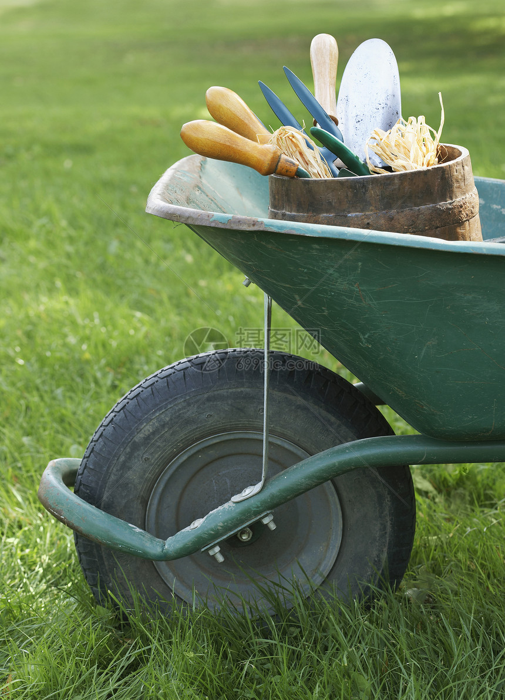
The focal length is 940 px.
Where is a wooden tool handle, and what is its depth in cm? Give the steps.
Location: (235, 148)
Opposite edges: (181, 130), (297, 169)
Size in pixels = √((297 − 181)² + (169 − 130)²) = 122 px
True size ≈ 12.5 cm
Depth = focal length × true size / size in pixels = 940 × 12.5 / 122 = 96.3 cm
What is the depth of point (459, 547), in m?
1.228
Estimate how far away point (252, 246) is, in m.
0.933
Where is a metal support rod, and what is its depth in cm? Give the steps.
Location: (267, 379)
Opposite edges: (254, 495), (271, 297)
Size in pixels = √((271 − 254)² + (495 − 297)²) = 199 px
True size ≈ 22.5 cm
Depth = focal length × true size / size in pixels = 940 × 22.5 / 199 = 106.3 cm
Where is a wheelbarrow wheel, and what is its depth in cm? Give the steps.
Location: (218, 461)
Opposite edges: (80, 467), (414, 503)
Size in pixels = √((414 − 80)² + (503 − 467)²) = 336 px
True size ≈ 40.0 cm
Depth = focal length × true size / size in pixels = 940 × 40.0 / 336 = 111.9 cm
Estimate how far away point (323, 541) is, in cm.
114.6
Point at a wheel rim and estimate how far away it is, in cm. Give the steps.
Location: (265, 546)
Opposite edges: (157, 482), (333, 564)
Size in pixels = √((333 − 157)² + (564 − 482)²) = 194 px
True size ≈ 23.7 cm
Depth = focal length × true size / size in pixels = 940 × 23.7 / 194 = 114.8 cm
